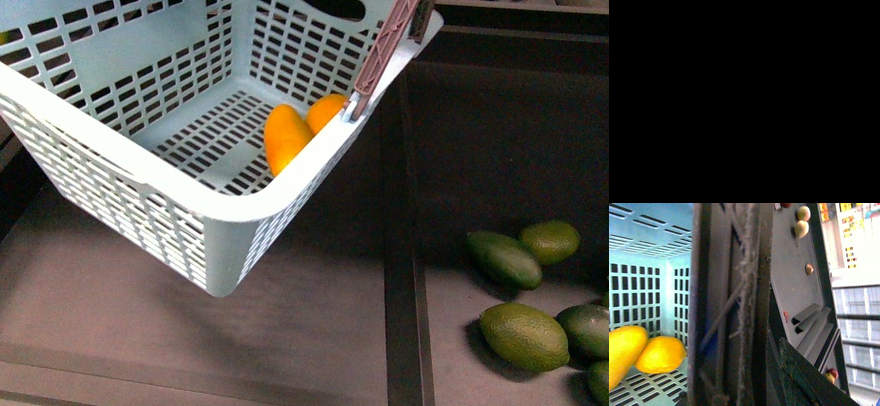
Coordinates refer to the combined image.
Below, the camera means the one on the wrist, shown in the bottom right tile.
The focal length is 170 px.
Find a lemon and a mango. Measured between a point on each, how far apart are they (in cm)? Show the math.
Lemon: at (662, 354), depth ~ 29.1 cm
Mango: at (624, 351), depth ~ 25.0 cm
Difference across the image ~ 4.1 cm
Depth difference = 29.1 - 25.0 = 4.1 cm
Distance = sqrt(difference across the image**2 + depth difference**2) = sqrt(4.1**2 + 4.1**2) = 5.8 cm
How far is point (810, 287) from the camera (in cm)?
110.6
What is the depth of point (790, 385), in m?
0.083
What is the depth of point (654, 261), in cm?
32.4
